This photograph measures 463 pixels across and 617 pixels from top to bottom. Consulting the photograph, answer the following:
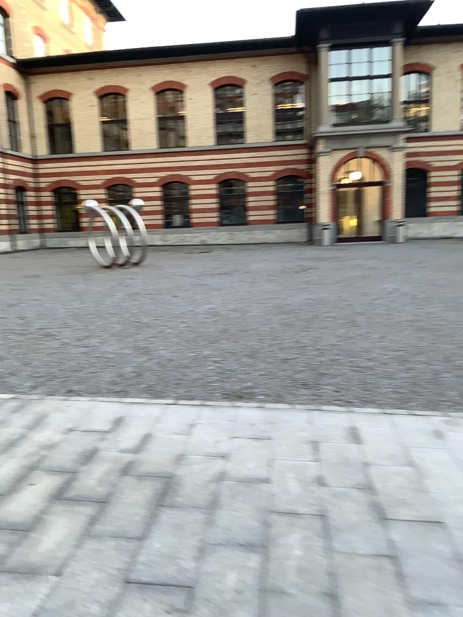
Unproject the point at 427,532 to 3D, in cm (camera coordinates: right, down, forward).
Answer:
(97, 114, 252)

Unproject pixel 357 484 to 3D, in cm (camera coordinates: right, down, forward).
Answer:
(73, 106, 297)

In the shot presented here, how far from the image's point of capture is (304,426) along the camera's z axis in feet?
12.6

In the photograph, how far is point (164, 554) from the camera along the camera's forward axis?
2.37 m

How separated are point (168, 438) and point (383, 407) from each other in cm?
183

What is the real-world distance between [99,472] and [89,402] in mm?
1297

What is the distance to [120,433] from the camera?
368cm

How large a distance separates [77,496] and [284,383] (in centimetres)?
240

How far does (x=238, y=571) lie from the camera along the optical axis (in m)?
2.26

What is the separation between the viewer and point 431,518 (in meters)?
2.64

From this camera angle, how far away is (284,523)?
261 centimetres

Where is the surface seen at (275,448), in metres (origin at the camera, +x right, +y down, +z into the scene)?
(0.30, 0.99, 3.46)

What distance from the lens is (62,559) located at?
2.34m

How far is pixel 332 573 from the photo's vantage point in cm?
223

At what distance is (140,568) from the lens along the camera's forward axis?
2270 millimetres

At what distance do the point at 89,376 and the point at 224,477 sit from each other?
2.34 meters
